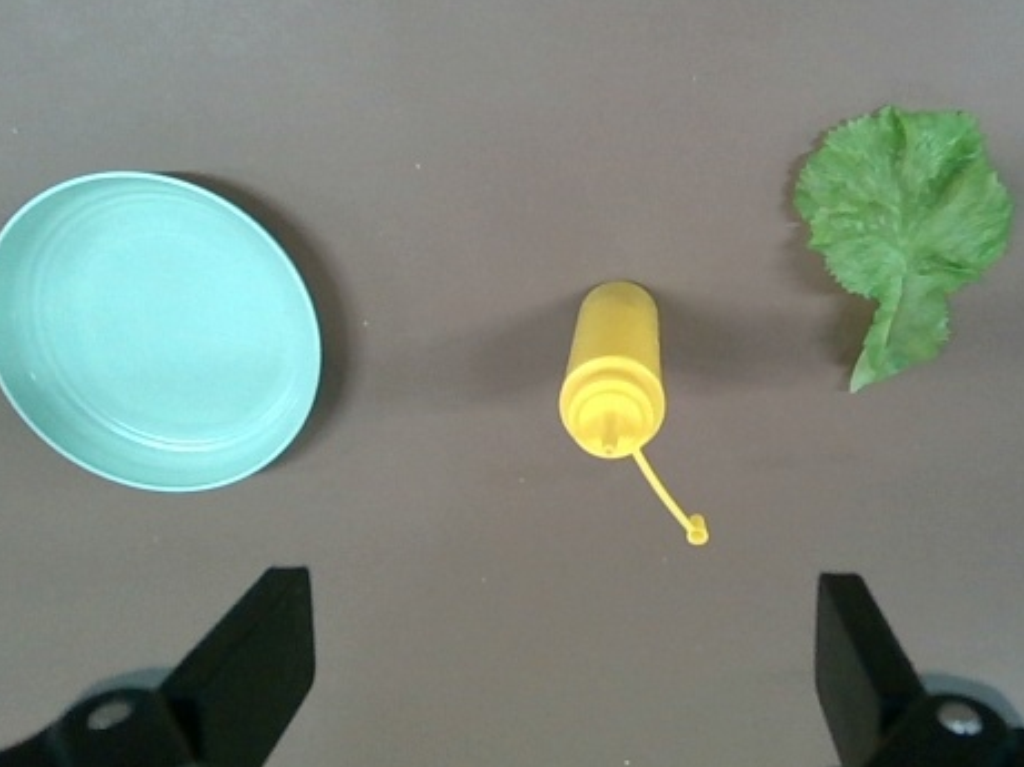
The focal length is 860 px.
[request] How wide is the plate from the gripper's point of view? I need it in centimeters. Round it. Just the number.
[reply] 20
